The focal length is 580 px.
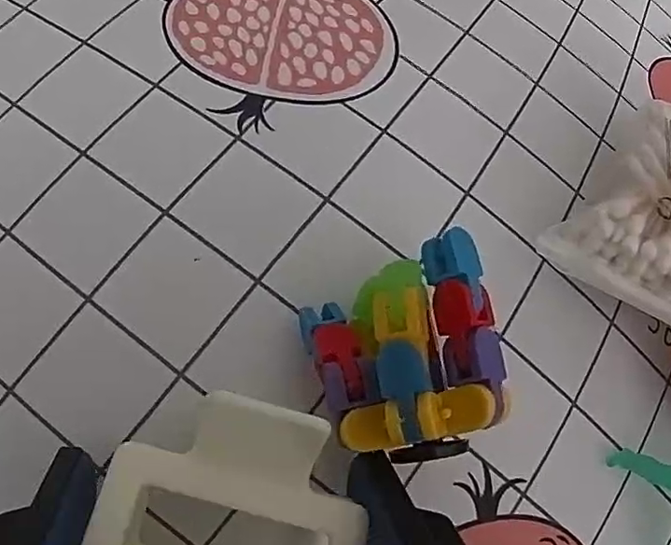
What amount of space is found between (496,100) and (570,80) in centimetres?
3.9

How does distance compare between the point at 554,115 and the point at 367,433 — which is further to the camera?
the point at 554,115

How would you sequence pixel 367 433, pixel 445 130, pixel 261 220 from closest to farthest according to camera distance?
1. pixel 367 433
2. pixel 261 220
3. pixel 445 130

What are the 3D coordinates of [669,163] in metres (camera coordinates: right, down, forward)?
(0.096, -0.032, 0.142)

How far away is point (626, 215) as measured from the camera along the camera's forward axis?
0.135m

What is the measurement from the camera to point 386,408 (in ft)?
0.365

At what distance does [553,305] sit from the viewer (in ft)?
0.505

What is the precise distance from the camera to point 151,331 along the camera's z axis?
127 millimetres

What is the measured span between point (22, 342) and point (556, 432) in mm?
138

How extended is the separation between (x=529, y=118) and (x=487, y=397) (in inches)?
4.11

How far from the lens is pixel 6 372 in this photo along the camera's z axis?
0.381ft

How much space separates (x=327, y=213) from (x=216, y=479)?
2.87 inches

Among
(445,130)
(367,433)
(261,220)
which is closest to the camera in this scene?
(367,433)

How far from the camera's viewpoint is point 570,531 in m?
0.134

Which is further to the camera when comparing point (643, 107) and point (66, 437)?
point (643, 107)

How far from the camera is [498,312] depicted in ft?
0.489

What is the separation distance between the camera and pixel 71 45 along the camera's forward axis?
149 millimetres

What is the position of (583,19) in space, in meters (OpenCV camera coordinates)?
(0.106, -0.103, 0.203)

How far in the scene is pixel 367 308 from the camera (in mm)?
126

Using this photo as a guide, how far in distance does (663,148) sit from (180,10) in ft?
0.488

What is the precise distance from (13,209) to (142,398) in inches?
2.36

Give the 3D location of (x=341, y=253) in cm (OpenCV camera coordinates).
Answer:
(0.1, -0.5, 14.4)
